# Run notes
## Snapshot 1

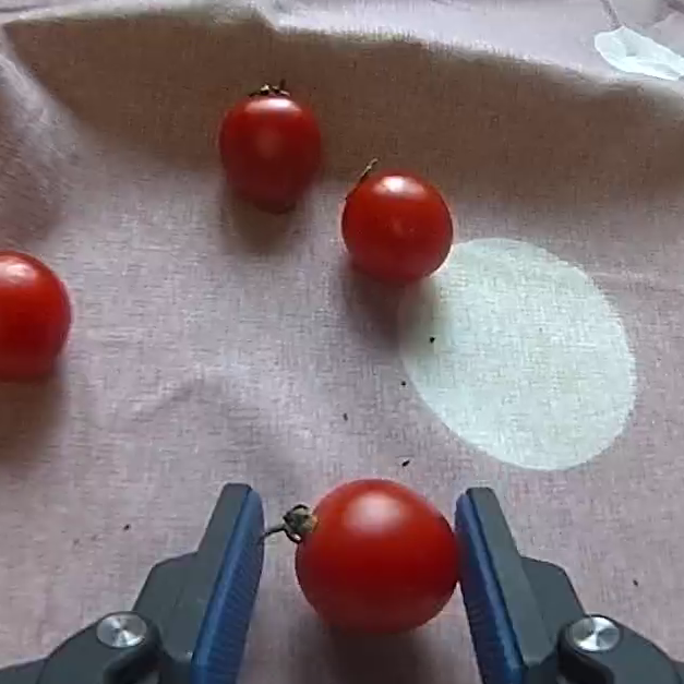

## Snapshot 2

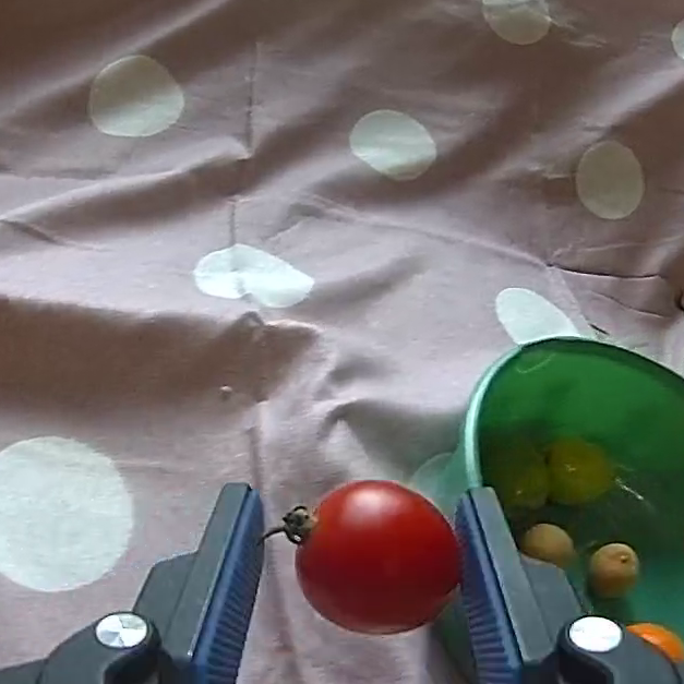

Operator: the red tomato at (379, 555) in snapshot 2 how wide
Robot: 1.1 inches
